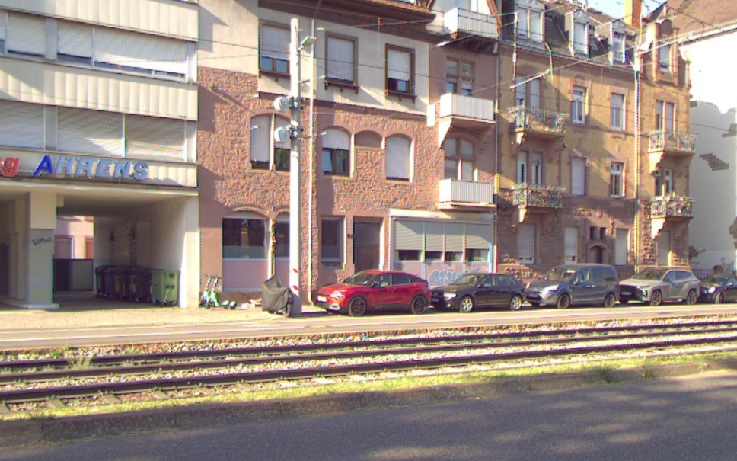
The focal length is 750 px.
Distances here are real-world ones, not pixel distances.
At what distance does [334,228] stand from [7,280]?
13.6 m

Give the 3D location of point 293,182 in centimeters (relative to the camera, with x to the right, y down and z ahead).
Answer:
(-257, -156, 2540)

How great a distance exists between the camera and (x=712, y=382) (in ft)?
31.3

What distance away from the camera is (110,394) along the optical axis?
9.49 meters

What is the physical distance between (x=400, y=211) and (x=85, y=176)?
511 inches

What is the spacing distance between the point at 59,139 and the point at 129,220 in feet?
25.8

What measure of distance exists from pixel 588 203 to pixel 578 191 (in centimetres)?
98

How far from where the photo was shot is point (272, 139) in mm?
29029

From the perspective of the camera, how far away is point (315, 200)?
29.8 m

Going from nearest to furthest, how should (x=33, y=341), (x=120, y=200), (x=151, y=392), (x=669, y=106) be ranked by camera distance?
(x=151, y=392) < (x=33, y=341) < (x=120, y=200) < (x=669, y=106)

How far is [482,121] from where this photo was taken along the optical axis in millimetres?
34337

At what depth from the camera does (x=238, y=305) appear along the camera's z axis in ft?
85.1

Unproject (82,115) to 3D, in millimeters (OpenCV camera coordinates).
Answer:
(-9645, -3708, 24979)

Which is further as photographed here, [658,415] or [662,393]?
[662,393]

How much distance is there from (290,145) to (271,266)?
5.47 m

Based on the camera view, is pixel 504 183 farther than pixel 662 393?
Yes

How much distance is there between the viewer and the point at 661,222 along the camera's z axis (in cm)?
4215

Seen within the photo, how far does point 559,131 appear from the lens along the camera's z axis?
37.9 metres

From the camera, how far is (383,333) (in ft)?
56.3

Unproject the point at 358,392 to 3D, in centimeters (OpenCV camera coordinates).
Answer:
(-11, 160, 765)

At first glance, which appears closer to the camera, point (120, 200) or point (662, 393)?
point (662, 393)

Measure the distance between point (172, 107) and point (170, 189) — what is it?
277 centimetres

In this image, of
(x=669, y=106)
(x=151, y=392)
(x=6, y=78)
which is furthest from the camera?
(x=669, y=106)
